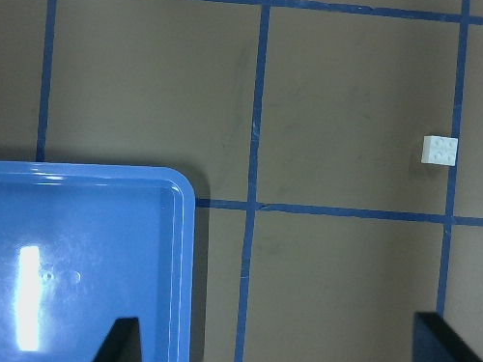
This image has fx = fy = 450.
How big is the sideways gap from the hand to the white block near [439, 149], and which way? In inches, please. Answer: Right: 8.6 inches.
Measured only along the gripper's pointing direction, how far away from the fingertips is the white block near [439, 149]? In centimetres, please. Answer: 37.0 centimetres.
